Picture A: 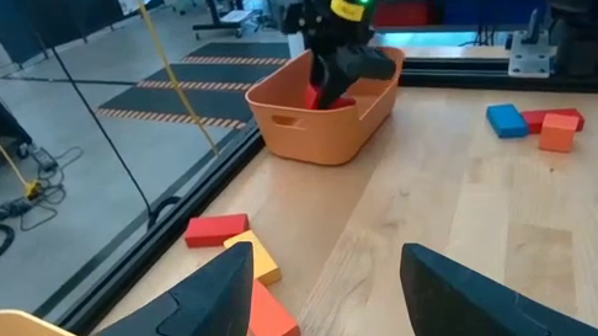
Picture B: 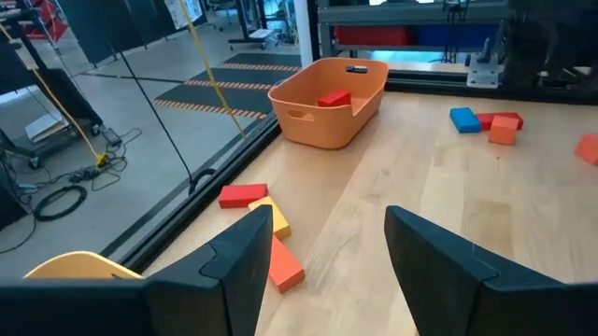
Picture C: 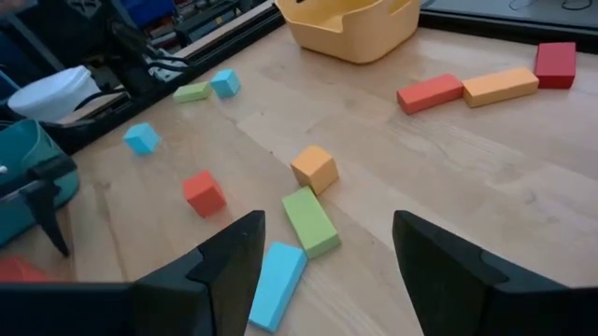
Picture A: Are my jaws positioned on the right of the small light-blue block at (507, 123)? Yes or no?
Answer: no
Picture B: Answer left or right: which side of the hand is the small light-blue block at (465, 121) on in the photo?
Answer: right
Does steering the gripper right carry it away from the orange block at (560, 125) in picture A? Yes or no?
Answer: no
